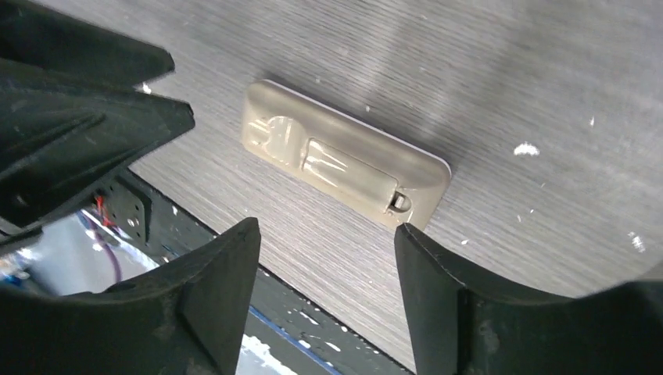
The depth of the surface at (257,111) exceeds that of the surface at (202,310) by 4.7 inches.
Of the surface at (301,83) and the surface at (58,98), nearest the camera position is the surface at (58,98).
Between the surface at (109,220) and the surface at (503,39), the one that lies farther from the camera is the surface at (109,220).
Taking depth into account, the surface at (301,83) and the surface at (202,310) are 6.0 inches apart.
